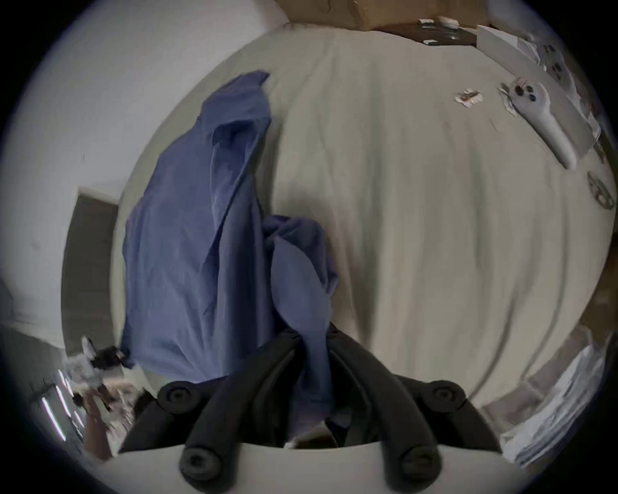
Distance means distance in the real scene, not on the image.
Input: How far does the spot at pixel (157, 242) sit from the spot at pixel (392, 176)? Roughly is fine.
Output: around 0.33 meters
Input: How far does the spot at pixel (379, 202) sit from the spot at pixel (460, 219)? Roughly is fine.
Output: around 0.07 meters
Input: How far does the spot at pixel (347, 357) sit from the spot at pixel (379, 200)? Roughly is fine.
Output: around 0.12 meters
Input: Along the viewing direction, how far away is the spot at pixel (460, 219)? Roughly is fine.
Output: around 0.11 meters
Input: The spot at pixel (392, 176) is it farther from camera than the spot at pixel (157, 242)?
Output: no
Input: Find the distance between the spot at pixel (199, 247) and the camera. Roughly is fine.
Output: around 0.19 meters
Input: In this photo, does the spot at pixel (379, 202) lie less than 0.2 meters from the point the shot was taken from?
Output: yes
